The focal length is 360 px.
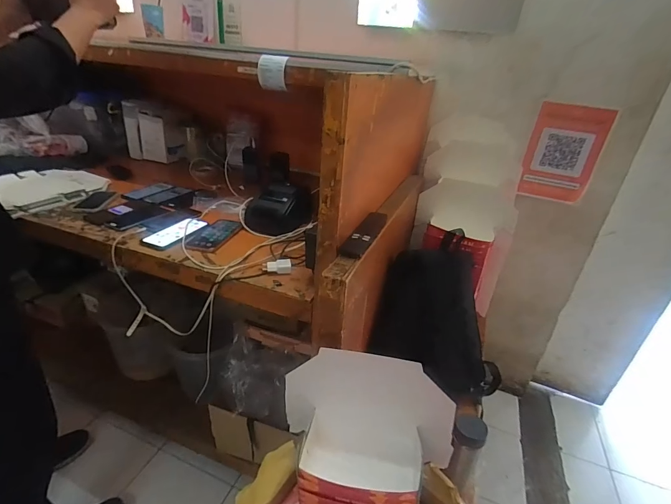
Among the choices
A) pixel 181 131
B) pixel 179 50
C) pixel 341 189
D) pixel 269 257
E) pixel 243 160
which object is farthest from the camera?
pixel 181 131

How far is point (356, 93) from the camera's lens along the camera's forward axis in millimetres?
548

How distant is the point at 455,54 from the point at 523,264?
2.475 ft

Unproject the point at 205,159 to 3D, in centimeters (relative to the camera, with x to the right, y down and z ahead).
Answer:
(-52.2, -37.1, 142.8)

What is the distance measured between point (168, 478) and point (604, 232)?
1.838 meters

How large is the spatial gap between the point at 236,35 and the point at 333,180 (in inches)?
42.50

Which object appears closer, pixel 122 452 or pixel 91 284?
pixel 122 452

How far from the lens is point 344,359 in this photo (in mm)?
606

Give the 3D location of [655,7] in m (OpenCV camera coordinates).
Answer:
(0.807, -0.616, 0.901)

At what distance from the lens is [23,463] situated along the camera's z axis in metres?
0.865

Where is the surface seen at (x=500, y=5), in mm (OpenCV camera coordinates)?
(484, -723, 1047)

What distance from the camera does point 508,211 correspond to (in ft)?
3.388

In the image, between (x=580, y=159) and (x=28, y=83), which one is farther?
(x=580, y=159)

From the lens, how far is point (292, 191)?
3.286 ft

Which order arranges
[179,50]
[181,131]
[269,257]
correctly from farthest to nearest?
[181,131] → [179,50] → [269,257]

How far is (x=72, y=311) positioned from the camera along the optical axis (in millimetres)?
1486

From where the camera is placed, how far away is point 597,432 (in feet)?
4.624

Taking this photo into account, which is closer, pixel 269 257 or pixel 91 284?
pixel 269 257

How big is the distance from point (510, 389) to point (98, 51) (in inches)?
76.54

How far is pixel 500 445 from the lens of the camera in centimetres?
133.1

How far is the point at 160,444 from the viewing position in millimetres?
1273

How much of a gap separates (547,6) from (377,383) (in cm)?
112.7

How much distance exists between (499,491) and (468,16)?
1.506m
